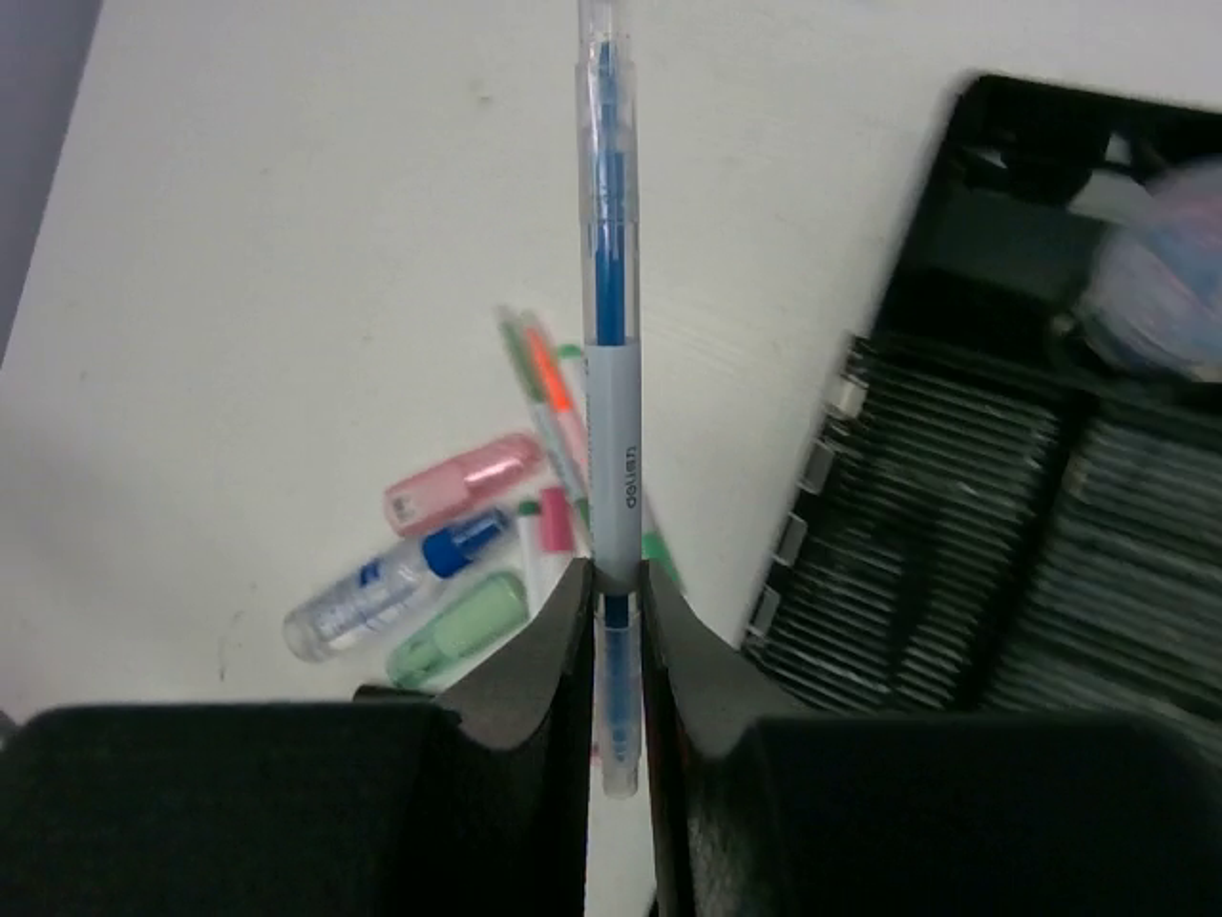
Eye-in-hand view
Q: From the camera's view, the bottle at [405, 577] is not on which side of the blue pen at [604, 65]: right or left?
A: Right
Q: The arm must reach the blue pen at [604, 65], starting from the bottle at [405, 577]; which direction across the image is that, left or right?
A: Right
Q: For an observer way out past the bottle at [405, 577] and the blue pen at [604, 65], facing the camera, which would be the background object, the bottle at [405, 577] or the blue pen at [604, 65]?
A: The blue pen
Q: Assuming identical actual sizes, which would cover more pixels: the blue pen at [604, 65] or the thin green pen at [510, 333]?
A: The blue pen
